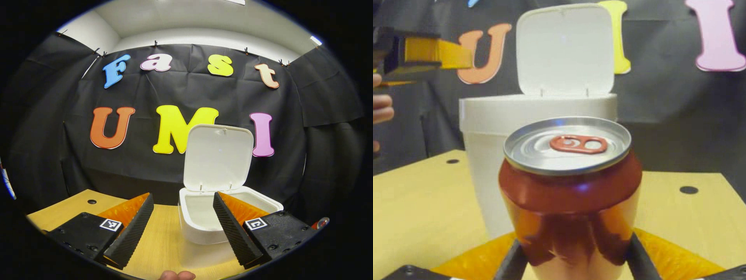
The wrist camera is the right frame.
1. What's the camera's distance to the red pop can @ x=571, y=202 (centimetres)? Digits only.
7.9
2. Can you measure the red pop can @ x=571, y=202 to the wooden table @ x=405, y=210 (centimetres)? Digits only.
58.9
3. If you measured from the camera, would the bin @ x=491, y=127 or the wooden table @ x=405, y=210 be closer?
bin
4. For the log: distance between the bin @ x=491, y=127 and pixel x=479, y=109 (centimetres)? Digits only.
2.9
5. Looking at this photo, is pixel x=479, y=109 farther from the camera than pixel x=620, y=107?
No
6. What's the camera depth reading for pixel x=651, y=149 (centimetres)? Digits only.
67.5
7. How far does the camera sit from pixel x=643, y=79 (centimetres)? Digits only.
63.5
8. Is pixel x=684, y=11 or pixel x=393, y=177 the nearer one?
pixel x=684, y=11
